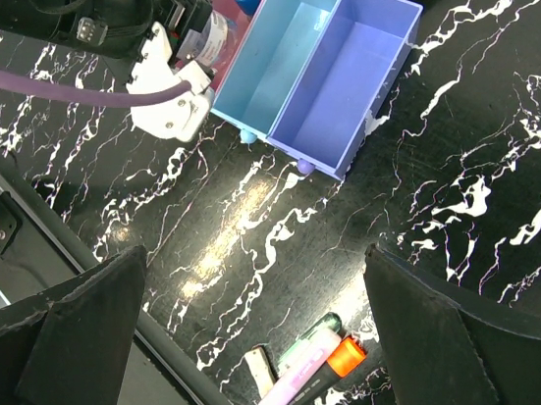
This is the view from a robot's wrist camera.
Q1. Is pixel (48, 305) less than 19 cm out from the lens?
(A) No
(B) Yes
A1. (B)

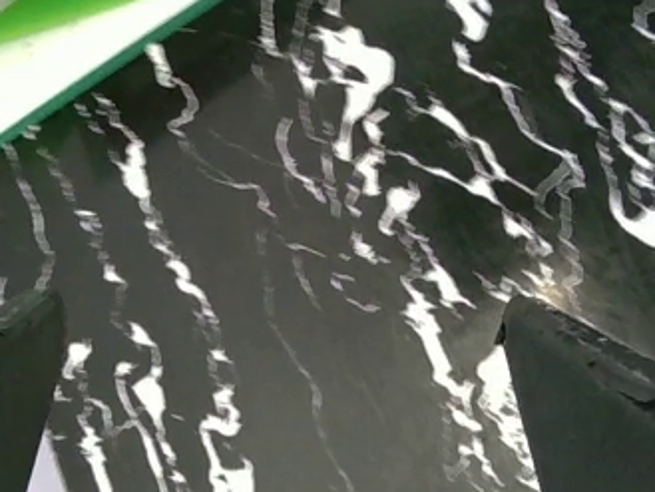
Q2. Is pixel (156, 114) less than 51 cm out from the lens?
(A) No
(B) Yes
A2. (B)

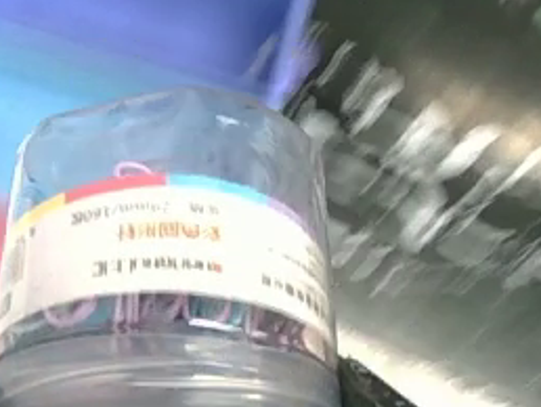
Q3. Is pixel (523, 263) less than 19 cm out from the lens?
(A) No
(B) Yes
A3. (A)

